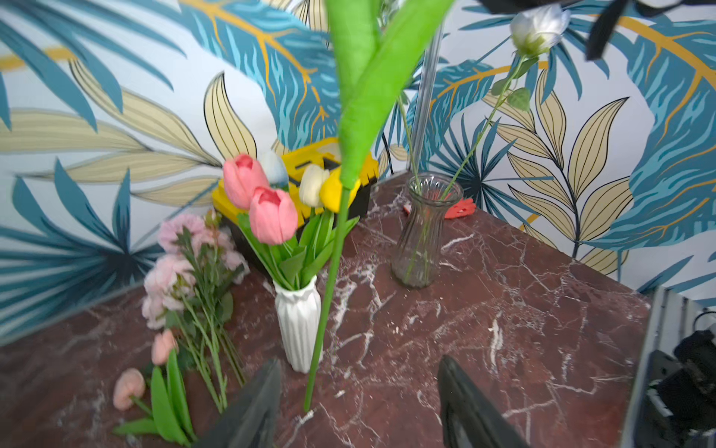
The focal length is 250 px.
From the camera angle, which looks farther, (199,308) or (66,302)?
(66,302)

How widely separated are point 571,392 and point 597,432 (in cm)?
4.9

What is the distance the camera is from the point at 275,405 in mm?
91

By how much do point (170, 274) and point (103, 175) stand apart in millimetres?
207

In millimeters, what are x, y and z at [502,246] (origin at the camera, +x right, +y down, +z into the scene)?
(387, 58, 668)

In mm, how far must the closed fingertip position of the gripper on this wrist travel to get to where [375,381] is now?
361

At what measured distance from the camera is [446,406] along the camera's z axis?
0.278 feet

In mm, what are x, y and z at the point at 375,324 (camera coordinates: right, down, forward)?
(34, 182, 477)

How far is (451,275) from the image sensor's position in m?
0.58

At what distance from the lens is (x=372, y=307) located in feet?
1.66

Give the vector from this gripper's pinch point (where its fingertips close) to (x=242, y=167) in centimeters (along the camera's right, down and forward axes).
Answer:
(-9.4, -9.3, 10.9)

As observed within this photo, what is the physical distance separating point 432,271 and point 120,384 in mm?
534

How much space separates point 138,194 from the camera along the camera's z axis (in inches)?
18.84

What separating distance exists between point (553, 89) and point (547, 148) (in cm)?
13.3

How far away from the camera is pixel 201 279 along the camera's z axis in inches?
16.66

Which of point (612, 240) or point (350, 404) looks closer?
point (350, 404)

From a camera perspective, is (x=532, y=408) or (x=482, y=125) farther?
(x=482, y=125)

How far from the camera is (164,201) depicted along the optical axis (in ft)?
1.68

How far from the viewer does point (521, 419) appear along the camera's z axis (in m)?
0.37

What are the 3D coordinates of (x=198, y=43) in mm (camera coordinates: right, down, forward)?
(-281, -295, 440)

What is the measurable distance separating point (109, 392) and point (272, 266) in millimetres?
349

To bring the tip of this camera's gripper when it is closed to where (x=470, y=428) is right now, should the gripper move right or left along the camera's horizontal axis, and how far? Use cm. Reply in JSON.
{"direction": "right", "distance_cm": 3.1}

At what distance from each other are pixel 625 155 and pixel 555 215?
19.6 centimetres

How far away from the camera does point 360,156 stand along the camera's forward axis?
107 millimetres

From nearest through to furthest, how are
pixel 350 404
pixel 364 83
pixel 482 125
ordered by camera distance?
pixel 364 83, pixel 350 404, pixel 482 125

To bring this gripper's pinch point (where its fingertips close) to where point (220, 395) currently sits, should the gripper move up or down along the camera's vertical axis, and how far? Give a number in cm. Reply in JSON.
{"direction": "down", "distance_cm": 18.8}

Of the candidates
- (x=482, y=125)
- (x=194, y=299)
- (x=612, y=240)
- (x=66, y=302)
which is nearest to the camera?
(x=194, y=299)
